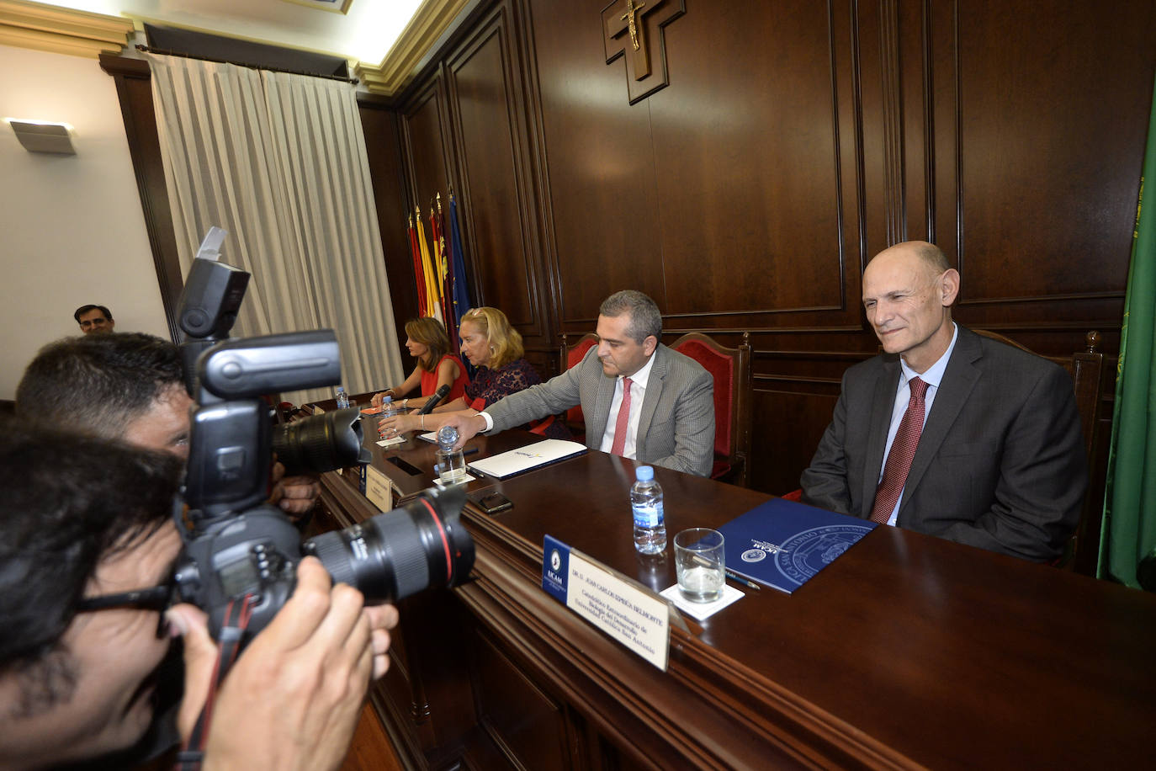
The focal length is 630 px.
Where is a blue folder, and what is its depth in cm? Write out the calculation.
Position in the image: (787, 542)
Opposite edges: (725, 551), (874, 527)
Apparent size = sqrt((874 - 725)**2 + (551 - 527)**2) = 151 px
Real size ~ 24.0 cm
Depth = focal length * real size / apparent size = 630 * 24.0 / 151 = 100.1 cm
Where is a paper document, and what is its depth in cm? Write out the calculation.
Position in the image: (527, 458)
Opposite edges: (470, 467), (585, 445)
Apparent size = sqrt((585 - 470)**2 + (467 - 445)**2) = 117 px
Real size ~ 30.4 cm
Depth = focal length * real size / apparent size = 630 * 30.4 / 117 = 163.7 cm
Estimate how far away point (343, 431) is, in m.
1.104
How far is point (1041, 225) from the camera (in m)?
1.673
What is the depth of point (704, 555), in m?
0.883
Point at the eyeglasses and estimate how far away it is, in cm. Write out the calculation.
Position in the image: (135, 601)
Opposite edges: (77, 603), (172, 603)
Apparent size = 172 - 77 = 95 px
Real size ~ 9.2 cm
Depth = focal length * real size / apparent size = 630 * 9.2 / 95 = 61.0 cm
